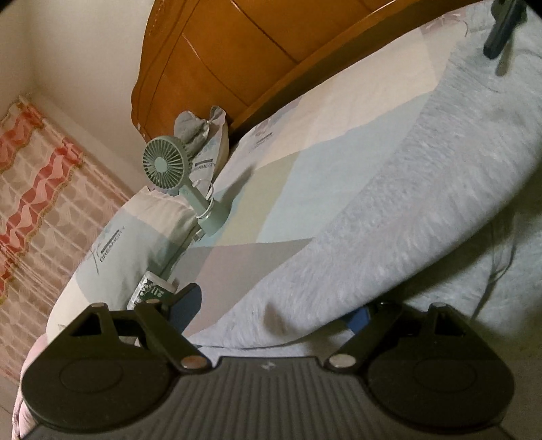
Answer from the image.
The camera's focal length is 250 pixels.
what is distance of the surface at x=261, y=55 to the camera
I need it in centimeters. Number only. 59.0
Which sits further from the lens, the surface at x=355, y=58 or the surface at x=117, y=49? surface at x=117, y=49
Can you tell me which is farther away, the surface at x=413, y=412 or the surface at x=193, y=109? surface at x=193, y=109
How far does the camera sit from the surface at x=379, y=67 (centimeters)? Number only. 34.1
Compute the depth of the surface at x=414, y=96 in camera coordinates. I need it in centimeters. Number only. 22.5
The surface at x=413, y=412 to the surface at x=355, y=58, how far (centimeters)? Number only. 63.8
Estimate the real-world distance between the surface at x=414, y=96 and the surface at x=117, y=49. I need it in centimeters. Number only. 154.5
